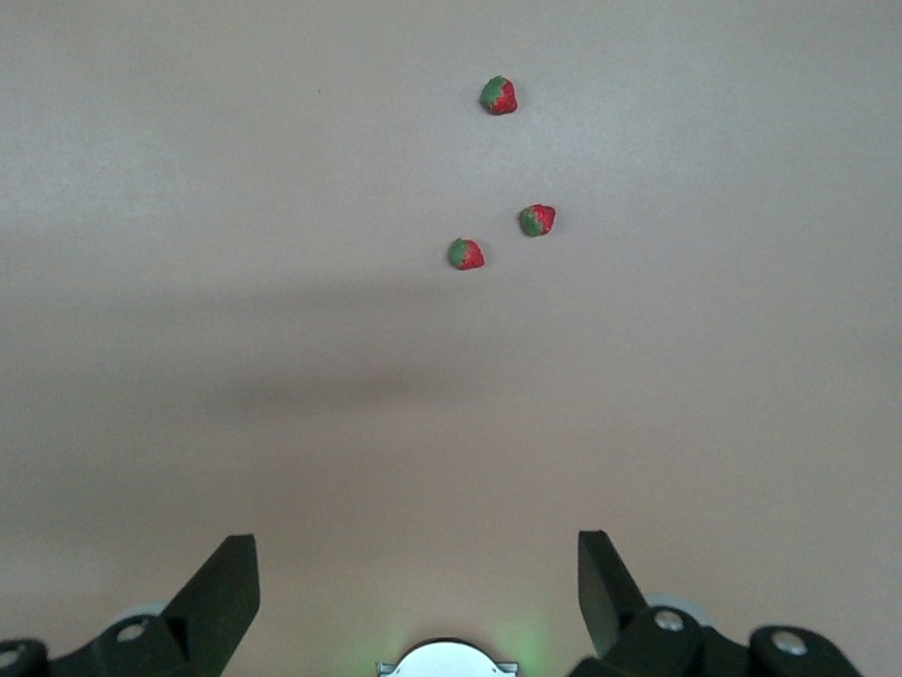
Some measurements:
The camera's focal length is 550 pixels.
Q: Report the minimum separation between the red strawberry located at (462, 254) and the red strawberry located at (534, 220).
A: Approximately 4.9 centimeters
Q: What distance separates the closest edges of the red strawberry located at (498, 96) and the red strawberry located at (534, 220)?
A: Approximately 9.3 centimeters
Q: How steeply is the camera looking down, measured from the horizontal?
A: Approximately 76°
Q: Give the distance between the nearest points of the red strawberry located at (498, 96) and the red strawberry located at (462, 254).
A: Approximately 12.6 centimeters
